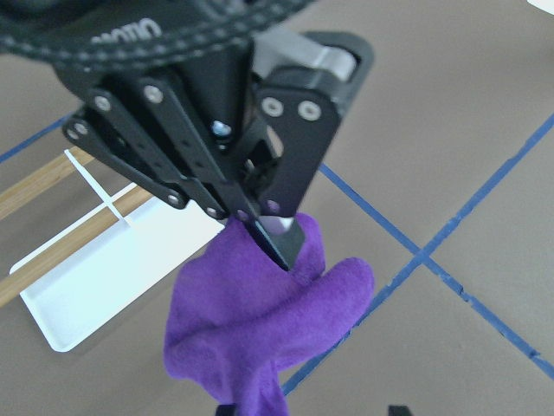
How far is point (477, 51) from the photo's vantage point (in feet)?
1.721

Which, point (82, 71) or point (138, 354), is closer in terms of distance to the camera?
point (82, 71)

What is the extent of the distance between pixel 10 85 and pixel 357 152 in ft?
1.467

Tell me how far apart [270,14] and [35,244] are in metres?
0.433

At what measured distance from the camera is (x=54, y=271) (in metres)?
0.402

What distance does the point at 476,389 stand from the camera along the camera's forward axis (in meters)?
0.349

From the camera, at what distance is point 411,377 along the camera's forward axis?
0.354 metres

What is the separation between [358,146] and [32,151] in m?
0.382

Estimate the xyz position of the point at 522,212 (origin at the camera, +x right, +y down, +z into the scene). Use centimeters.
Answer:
(25.8, 0.6, 42.2)

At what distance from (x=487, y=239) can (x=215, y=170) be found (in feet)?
1.222

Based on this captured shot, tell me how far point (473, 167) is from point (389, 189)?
0.326 feet

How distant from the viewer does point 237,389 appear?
163 mm

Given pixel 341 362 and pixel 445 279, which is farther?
pixel 445 279

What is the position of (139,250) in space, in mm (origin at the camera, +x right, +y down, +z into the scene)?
(-142, 45, 410)

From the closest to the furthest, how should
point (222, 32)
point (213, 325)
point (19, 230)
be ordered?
point (222, 32), point (213, 325), point (19, 230)

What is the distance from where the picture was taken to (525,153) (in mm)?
454

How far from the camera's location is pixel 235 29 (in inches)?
3.12

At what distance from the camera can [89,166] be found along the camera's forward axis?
0.455 m

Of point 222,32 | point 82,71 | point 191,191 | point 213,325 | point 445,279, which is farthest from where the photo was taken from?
point 445,279

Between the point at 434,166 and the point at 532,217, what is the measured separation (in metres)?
0.112

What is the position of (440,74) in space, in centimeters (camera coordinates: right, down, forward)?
(20.6, -16.7, 50.7)

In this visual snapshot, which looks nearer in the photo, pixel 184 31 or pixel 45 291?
pixel 184 31

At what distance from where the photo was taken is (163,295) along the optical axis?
15.32 inches
